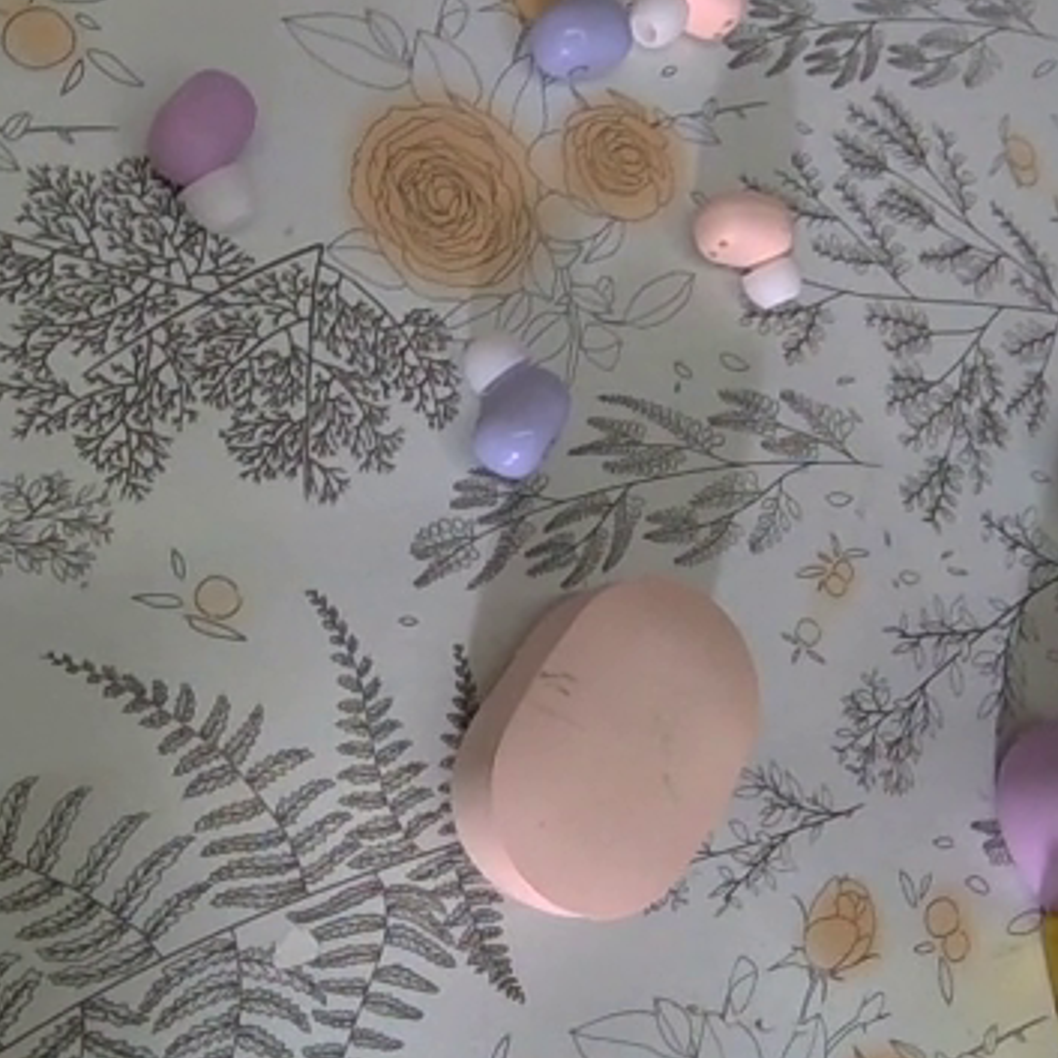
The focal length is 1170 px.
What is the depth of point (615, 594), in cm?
19.6
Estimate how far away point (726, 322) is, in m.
0.247
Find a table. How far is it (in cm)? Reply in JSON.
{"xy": [91, 645], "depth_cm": 18.5}
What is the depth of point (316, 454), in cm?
20.6
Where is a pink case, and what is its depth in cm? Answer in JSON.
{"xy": [612, 747], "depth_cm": 18.7}
